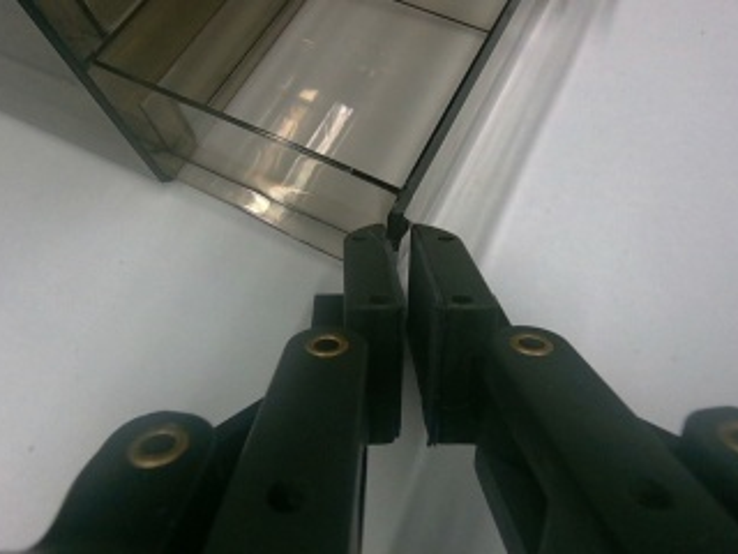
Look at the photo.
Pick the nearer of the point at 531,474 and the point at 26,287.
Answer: the point at 531,474
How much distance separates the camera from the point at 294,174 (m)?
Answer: 0.126 m
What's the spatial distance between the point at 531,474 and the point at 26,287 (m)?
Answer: 0.120 m
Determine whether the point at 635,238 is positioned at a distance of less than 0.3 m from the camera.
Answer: yes
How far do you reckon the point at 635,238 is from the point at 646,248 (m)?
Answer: 0.003 m
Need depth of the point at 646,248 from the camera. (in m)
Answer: 0.114 m
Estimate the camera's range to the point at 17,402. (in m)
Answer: 0.109 m
